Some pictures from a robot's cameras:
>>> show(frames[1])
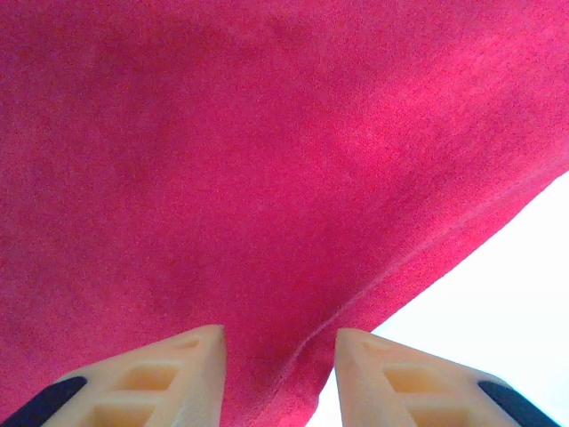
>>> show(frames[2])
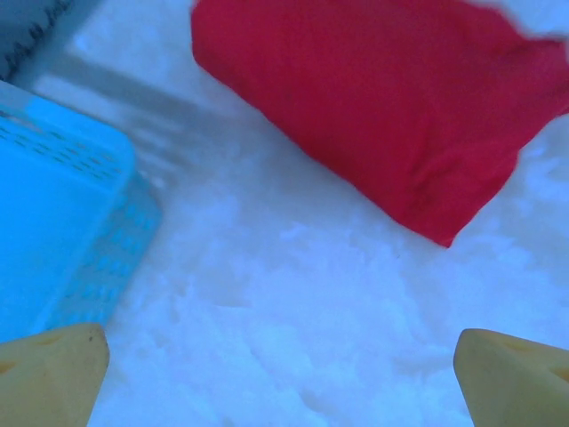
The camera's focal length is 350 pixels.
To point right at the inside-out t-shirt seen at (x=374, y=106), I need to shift 2.3 in to the right and 1.5 in up.
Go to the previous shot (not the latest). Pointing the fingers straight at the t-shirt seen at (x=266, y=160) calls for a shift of 0.2 in to the left and 1.6 in up.
